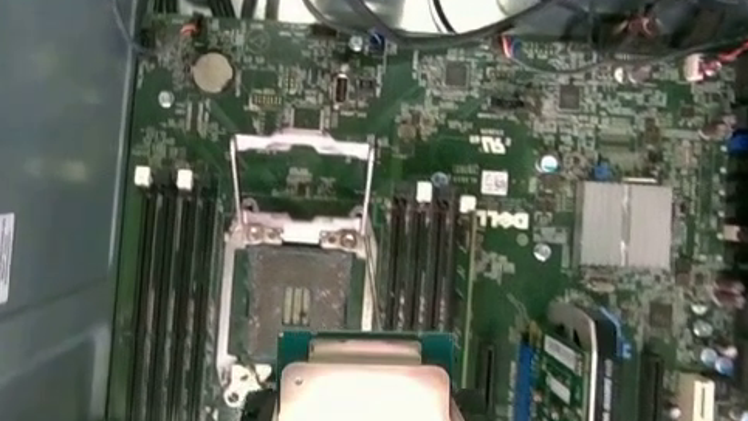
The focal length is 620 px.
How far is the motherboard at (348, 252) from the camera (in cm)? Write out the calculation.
Actual size ≈ 30.4 cm
Opposite edges: (120, 239), (725, 274)
Size in pixels = √((725 − 120)² + (274 − 239)²) = 606 px
Depth = focal length × actual size / size in pixels = 620 × 30.4 / 606 = 31.1 cm
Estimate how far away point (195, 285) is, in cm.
30.5
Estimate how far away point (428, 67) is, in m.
0.313
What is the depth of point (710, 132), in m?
0.307
